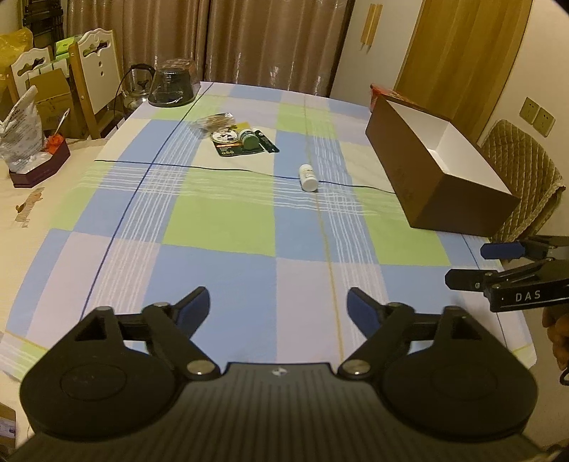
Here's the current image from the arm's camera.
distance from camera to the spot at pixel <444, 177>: 324 millimetres
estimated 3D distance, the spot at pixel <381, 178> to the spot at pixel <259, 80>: 1325 millimetres
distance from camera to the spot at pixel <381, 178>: 489 millimetres
